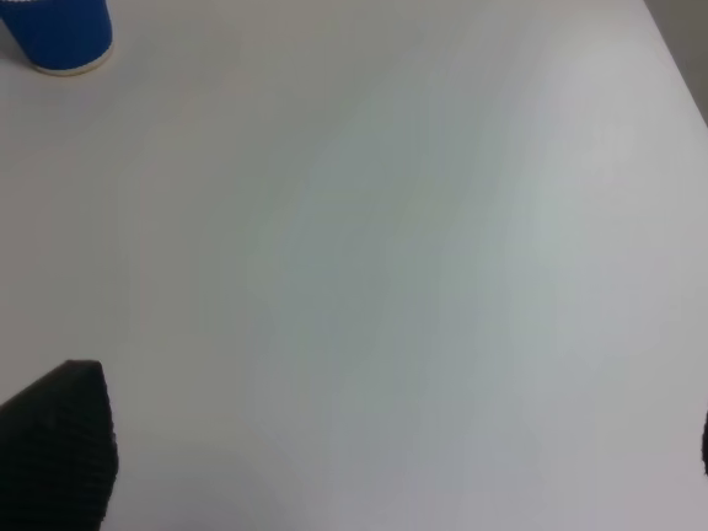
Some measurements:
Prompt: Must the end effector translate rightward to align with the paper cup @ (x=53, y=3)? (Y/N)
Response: N

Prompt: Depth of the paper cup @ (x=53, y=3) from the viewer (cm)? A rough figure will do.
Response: 46 centimeters.

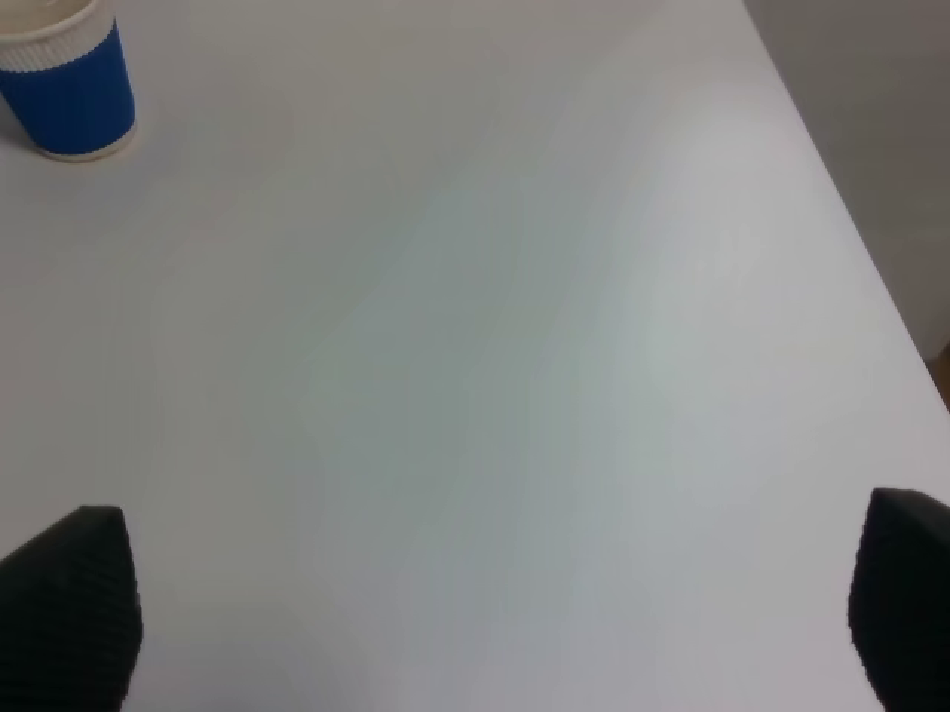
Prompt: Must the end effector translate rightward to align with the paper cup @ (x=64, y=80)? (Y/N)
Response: N

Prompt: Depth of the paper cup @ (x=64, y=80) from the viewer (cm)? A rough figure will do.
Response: 46 centimeters.

